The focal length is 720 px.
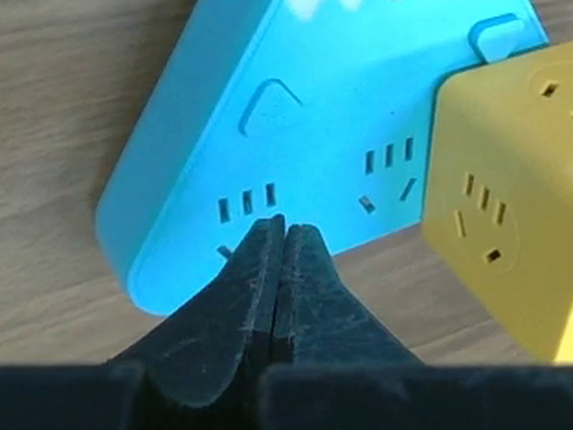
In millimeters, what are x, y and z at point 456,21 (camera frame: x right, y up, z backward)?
(43, 49, -177)

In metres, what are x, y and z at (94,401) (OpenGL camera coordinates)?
(-0.009, -0.009, -0.035)

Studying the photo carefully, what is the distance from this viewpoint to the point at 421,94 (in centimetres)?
18.5

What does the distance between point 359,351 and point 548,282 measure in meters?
0.099

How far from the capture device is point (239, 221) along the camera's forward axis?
0.181 metres

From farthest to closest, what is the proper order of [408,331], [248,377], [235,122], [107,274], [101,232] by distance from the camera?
[408,331], [107,274], [101,232], [235,122], [248,377]

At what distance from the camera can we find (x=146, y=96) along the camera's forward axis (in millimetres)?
194

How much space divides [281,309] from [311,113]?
0.083m

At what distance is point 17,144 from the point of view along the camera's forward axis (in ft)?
0.608

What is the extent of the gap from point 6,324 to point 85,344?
2.4 cm

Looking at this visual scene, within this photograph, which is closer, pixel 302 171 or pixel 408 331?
pixel 302 171

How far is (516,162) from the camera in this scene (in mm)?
163

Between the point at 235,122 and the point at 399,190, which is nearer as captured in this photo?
the point at 235,122

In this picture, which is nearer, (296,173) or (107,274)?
(296,173)

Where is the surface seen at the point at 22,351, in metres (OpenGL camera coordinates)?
(-0.074, -0.038, -0.209)

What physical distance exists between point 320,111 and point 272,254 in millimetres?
62

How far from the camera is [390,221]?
205 millimetres

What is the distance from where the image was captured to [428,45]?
177 millimetres

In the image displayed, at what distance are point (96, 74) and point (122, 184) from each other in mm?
30

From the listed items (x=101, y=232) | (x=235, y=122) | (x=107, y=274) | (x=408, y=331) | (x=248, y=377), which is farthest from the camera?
(x=408, y=331)

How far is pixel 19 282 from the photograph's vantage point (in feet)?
0.658

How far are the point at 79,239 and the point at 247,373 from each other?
0.139m

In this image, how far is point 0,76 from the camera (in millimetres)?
177
